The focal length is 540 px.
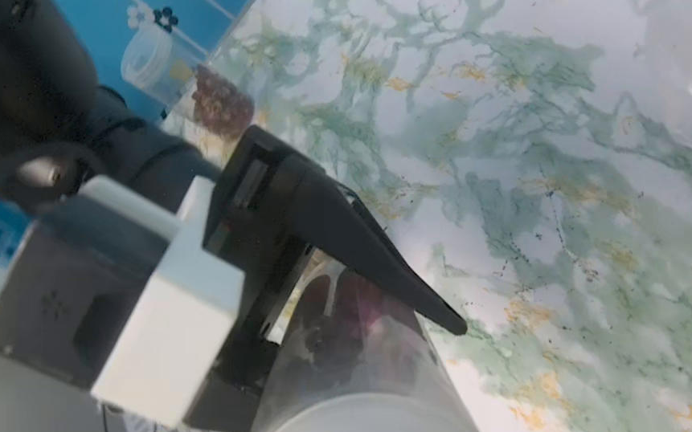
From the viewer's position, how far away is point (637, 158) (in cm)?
33.0

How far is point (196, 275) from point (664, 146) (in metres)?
0.309

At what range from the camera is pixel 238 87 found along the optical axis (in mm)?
587

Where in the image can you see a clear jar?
[380, 430]

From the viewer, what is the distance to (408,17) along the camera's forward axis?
0.477 m

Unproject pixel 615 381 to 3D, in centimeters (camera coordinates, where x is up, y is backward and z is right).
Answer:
(-8.7, -29.6, 15.1)

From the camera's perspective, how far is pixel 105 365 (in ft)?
0.371

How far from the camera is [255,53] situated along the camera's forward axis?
587 mm

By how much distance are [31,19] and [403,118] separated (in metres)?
0.308

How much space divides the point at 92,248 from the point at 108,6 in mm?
614

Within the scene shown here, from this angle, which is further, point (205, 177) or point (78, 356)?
point (205, 177)

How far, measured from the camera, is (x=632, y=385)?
0.292m

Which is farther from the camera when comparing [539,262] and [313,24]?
[313,24]

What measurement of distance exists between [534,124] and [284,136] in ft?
0.776

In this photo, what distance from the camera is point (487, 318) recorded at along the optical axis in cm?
34.7

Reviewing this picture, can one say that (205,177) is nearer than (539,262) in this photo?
Yes

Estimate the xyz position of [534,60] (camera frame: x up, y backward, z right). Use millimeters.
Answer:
(104, -392, 137)

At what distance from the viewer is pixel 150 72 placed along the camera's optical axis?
1.543 ft
